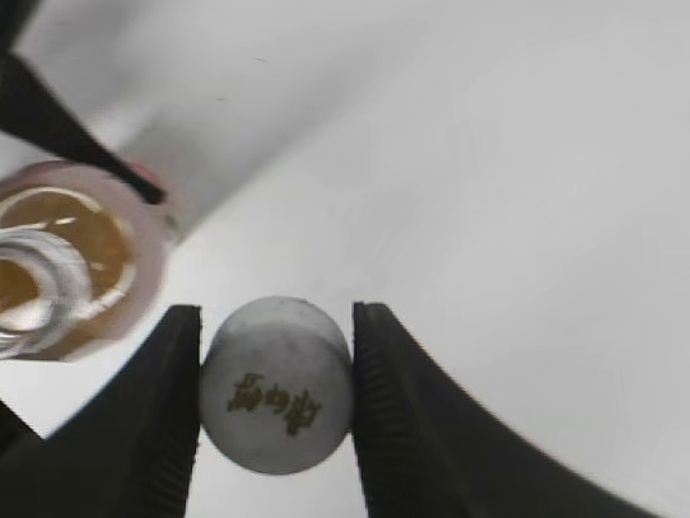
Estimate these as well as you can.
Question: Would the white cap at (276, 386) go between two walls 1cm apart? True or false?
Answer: false

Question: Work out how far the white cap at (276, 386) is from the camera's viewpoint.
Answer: 10.6cm

